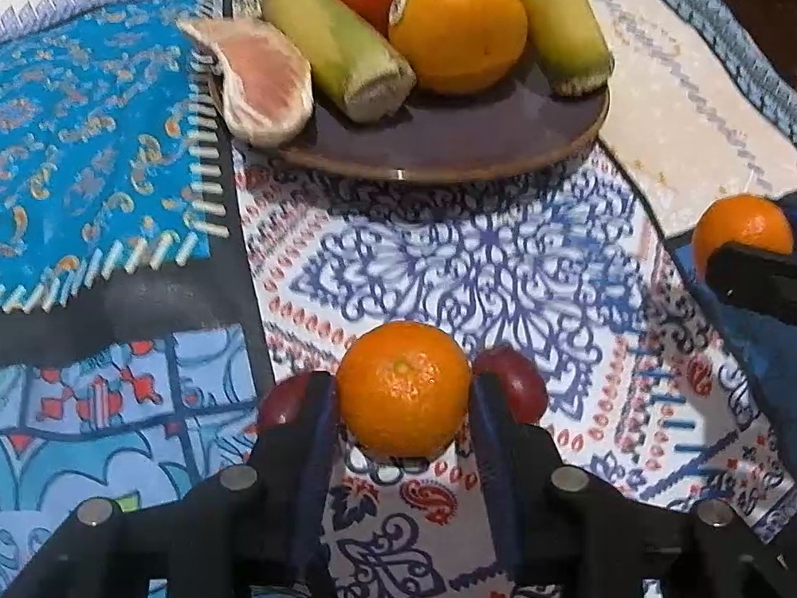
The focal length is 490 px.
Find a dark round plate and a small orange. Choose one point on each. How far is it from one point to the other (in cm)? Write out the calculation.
Dark round plate: at (509, 130), depth ≈ 21.0 cm
Small orange: at (403, 379), depth ≈ 11.5 cm
Offset across the image ≈ 9.8 cm
Depth offset = 21.0 - 11.5 = 9.5 cm
Straight-line distance = sqrt(offset across the image^2 + depth offset^2) = sqrt(9.8^2 + 9.5^2) = 13.6 cm
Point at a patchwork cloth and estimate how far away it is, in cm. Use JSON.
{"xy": [49, 292], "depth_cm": 16.0}
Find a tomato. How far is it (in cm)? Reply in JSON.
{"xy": [523, 386], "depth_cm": 14.1}
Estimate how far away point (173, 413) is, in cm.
13.9
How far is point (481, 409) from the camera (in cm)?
10.4
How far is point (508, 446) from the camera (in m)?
0.09
